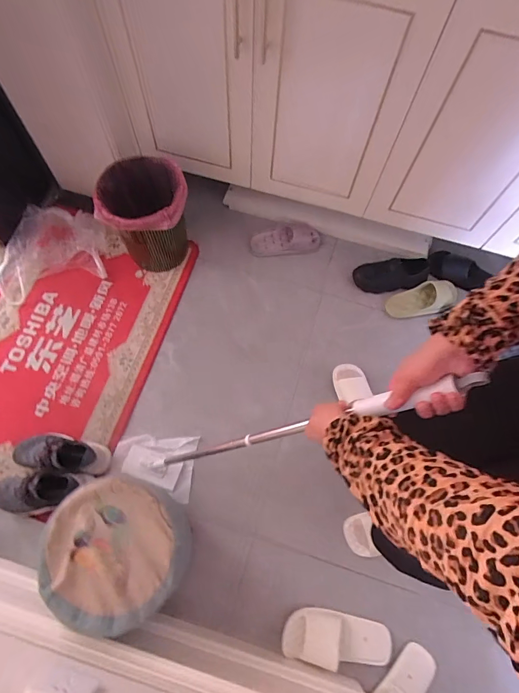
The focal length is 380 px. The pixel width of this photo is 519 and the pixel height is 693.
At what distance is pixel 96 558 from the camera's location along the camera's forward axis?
0.768 m

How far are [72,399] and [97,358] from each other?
14.5 centimetres

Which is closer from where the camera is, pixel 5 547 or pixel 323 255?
pixel 5 547

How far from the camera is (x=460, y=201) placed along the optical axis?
1.108m

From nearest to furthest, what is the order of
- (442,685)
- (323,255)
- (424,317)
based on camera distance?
(442,685), (424,317), (323,255)

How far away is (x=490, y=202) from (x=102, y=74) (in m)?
1.175

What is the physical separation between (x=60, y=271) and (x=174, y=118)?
0.654m

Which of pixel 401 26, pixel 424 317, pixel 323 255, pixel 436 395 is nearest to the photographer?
pixel 436 395

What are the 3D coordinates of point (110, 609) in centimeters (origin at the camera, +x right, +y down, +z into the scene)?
(-29.1, 51.1, 73.6)

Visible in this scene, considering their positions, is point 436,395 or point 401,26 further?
point 401,26

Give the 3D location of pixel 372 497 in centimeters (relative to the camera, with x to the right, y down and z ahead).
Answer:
(11.0, 14.7, 36.8)

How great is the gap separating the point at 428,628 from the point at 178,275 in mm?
1275

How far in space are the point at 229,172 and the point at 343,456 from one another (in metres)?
1.126

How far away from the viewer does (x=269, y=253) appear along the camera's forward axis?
141.2cm

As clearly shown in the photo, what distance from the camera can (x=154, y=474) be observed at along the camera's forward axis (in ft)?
3.509

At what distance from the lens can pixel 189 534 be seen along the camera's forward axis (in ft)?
3.359

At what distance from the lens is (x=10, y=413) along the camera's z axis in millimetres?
1130

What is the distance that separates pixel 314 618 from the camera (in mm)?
970

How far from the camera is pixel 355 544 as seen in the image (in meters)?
1.042

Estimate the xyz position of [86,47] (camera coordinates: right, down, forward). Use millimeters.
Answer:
(-467, -807, 1022)

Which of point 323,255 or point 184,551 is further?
point 323,255

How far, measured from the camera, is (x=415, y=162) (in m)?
1.044

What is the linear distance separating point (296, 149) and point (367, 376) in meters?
0.719
